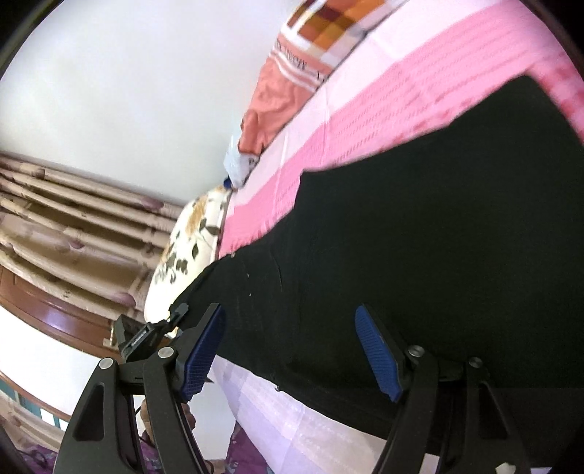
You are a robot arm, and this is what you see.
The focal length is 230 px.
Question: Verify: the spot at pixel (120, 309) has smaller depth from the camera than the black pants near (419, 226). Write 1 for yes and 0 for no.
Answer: 0

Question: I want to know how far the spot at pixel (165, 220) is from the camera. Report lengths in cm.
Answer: I'd say 110.4cm.

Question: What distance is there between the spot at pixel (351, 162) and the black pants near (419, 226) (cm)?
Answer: My estimate is 10.5cm.

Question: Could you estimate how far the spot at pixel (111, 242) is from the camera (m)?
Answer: Maybe 0.892m.

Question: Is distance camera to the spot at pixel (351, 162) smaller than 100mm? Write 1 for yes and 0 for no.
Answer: 0

